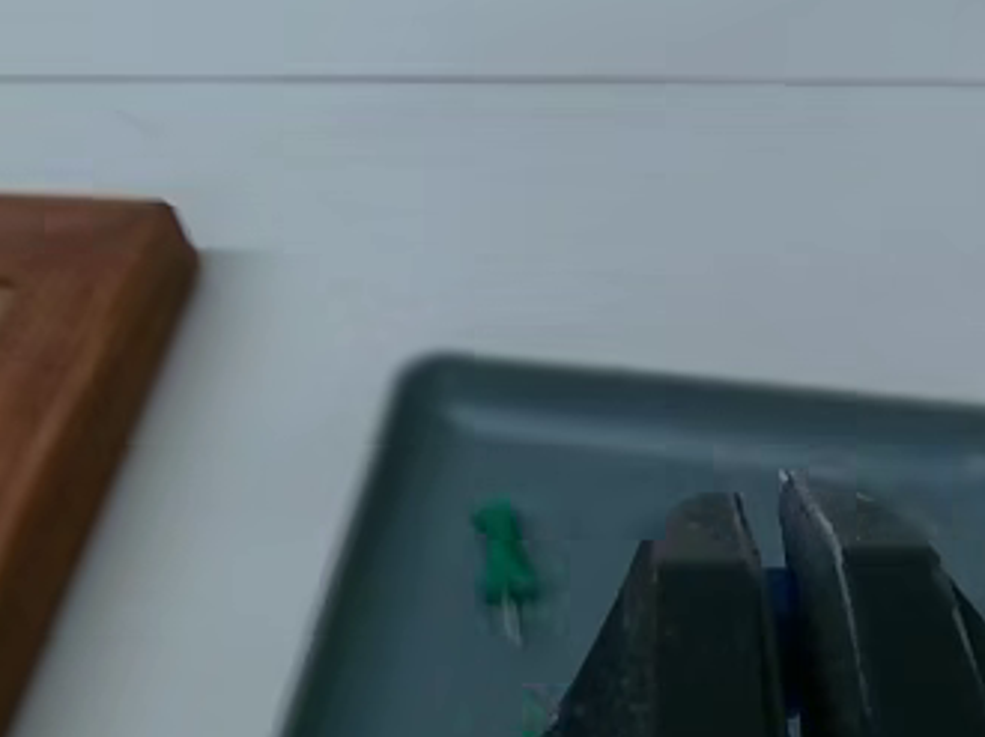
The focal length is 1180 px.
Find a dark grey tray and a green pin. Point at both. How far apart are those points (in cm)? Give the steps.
Dark grey tray: at (568, 440), depth ≈ 18.9 cm
Green pin: at (508, 583), depth ≈ 17.2 cm
Difference in the image plane ≈ 2.2 cm
Depth difference = 18.9 − 17.2 = 1.7 cm
Total distance = √(difference in the image plane² + depth difference²) = √(2.2² + 1.7²) = 2.8 cm
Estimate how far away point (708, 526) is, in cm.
8.2
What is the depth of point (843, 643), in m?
0.070
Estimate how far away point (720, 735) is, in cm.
6.4
